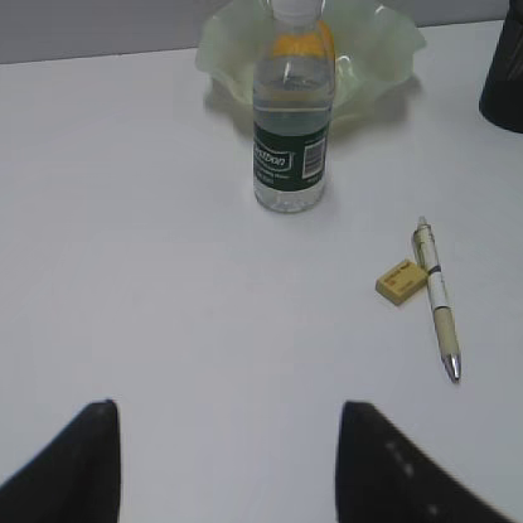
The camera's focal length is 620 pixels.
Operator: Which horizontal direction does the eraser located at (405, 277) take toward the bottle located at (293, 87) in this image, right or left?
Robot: Left
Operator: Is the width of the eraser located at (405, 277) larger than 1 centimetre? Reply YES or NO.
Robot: YES
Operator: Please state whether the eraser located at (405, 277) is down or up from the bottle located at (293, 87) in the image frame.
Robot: Down
